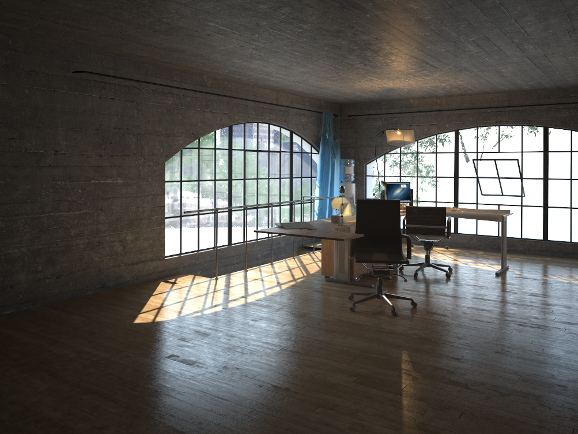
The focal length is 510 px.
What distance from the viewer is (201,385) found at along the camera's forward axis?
3239 millimetres

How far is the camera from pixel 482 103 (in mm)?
8097

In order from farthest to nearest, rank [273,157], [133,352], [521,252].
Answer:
[273,157]
[521,252]
[133,352]

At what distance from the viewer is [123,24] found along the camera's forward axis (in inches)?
162

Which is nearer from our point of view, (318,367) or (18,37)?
(318,367)

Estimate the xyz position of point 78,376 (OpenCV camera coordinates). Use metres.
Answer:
(-1.34, 1.01, 3.36)

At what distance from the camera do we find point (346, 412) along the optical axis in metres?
2.90

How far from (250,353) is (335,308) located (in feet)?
4.46

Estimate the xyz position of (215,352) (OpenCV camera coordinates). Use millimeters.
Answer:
(-530, 969, 3774)

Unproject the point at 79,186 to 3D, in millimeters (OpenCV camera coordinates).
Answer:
(-2144, -311, 5204)

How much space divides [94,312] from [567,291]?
4.86 meters

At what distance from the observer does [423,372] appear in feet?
11.3

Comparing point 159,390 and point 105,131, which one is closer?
point 159,390

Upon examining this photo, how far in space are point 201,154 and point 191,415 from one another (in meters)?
31.3

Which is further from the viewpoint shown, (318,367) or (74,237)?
(74,237)

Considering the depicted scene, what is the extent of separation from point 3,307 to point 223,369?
2.47m

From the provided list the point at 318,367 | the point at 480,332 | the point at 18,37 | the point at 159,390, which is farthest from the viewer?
the point at 18,37

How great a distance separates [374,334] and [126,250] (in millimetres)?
3009

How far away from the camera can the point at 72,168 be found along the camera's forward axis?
513 cm

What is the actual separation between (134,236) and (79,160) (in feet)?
3.62

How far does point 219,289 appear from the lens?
5.63 meters

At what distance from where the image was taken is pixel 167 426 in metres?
2.74

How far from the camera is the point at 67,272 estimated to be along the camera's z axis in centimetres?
519
